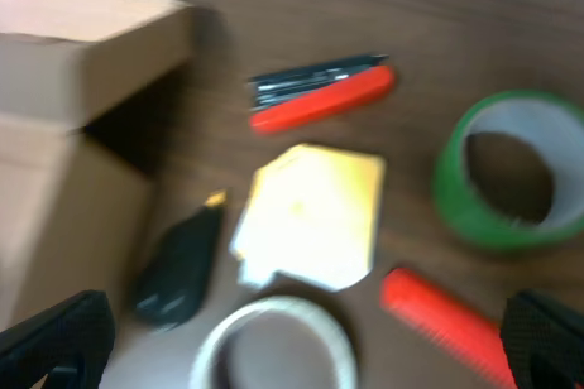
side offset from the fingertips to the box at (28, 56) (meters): 0.20 left
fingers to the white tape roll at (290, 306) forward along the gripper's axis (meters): 0.13
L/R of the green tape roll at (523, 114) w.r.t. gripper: right
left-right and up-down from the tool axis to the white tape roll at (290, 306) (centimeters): 1 left, then 11 down
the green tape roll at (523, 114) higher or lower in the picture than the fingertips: higher
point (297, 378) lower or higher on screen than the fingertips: lower
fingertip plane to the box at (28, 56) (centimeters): 22
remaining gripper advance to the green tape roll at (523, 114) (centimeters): 18
